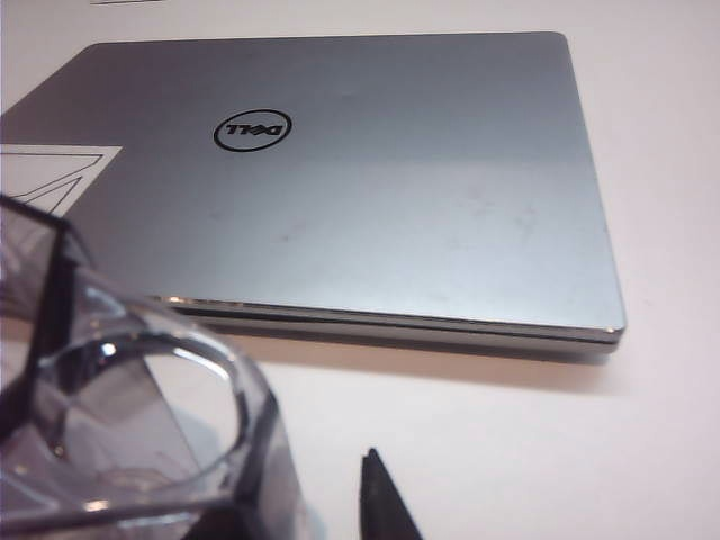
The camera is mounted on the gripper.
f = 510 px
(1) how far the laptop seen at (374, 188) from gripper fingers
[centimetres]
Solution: Approx. 14.4 centimeters.
